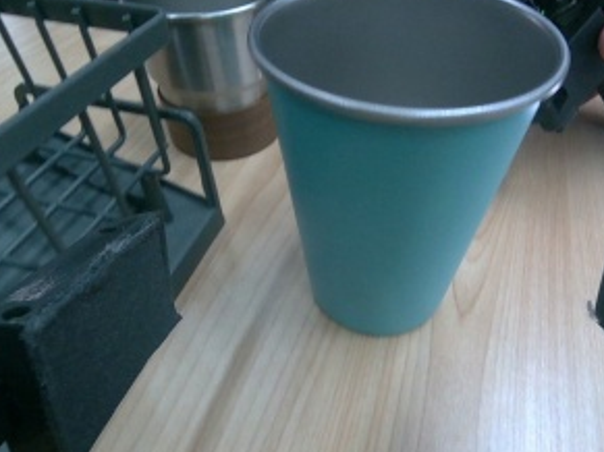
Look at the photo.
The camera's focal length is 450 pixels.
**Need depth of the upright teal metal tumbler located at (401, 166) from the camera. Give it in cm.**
10.8

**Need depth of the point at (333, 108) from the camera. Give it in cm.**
10.0

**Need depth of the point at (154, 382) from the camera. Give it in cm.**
17.6

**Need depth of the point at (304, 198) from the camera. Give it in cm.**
13.8

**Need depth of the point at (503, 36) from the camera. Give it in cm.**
13.6

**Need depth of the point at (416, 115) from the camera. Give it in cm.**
9.5

